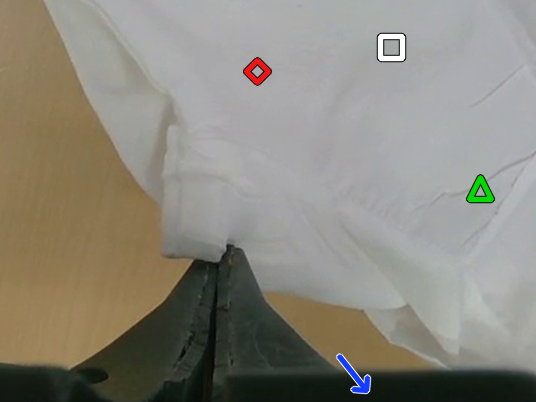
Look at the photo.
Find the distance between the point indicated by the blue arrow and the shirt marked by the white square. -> 16.8 centimeters
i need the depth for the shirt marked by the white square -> 18.7 centimeters
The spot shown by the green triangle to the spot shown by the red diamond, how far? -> 9.4 centimeters
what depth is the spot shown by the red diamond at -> 18.3 centimeters
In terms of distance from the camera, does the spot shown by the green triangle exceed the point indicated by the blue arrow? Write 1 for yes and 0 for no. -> 1
